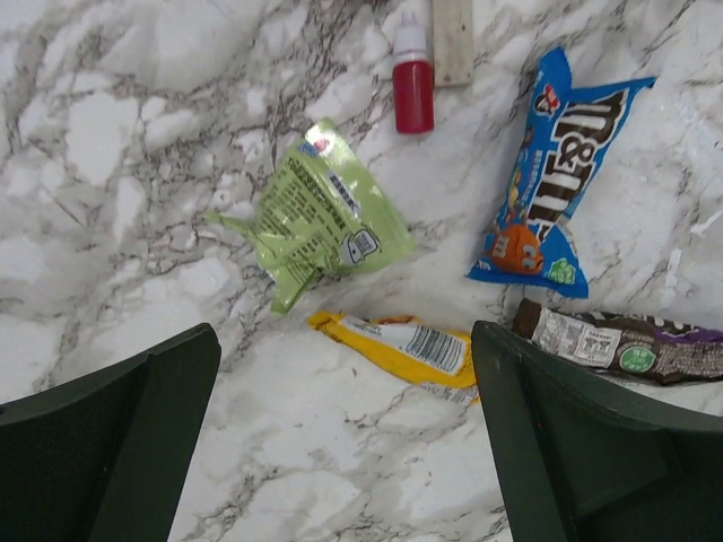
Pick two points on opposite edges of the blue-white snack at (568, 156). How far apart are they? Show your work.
True span ≈ 10.4 cm
Edges: (528, 283), (591, 87)
Span in pixels = √((591 − 528)² + (283 − 87)²) = 206 px
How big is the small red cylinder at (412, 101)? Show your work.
True span ≈ 3.5 cm
Edges: (412, 60), (412, 133)
Span in pixels = 133 − 60 = 73 px
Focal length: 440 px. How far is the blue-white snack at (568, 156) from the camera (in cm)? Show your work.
Depth = focal length × true span / span in pixels = 440 × 10.4 / 206 = 22.2 cm
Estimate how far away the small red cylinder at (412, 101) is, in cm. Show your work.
Depth = focal length × true span / span in pixels = 440 × 3.5 / 73 = 21.1 cm
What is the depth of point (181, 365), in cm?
11.8
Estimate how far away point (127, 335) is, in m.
0.290
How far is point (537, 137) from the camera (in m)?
0.213
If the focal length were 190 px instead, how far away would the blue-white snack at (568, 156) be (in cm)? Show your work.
Depth = focal length × true span / span in pixels = 190 × 10.4 / 206 = 9.6 cm
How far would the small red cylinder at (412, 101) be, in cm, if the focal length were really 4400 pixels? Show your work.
Depth = focal length × true span / span in pixels = 4400 × 3.5 / 73 = 211.0 cm
